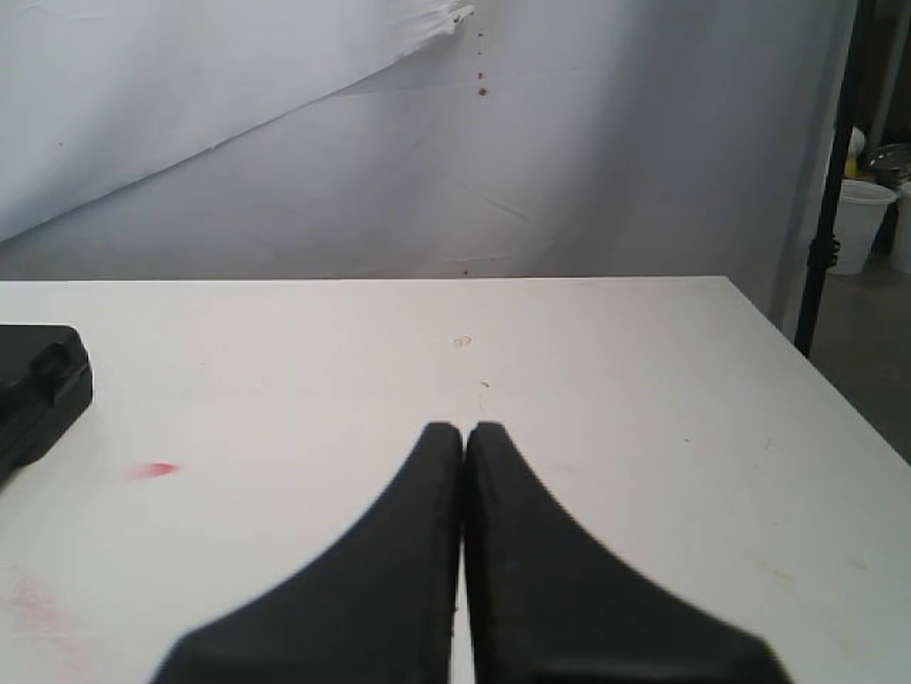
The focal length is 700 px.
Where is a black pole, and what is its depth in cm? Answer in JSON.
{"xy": [823, 248], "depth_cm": 95.4}
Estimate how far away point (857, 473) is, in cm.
44.8
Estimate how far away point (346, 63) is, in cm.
88.6
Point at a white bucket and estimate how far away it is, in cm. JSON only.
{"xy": [864, 200], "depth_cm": 262.3}
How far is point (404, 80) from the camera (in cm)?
90.6
